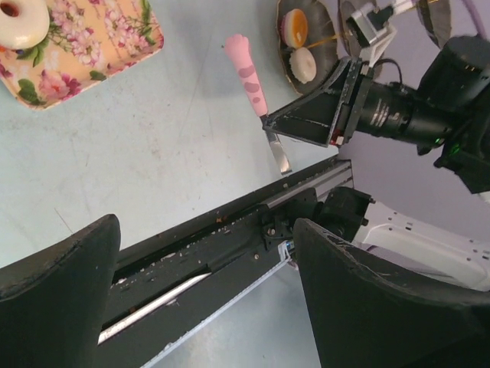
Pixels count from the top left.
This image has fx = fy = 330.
[request] Would the white donut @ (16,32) get closer to the centre if the camera's view shifted left?
[reply] Yes
[request] If this image is rotated 90 degrees counterclockwise, would the white donut end up below or above the gripper?
[reply] Below
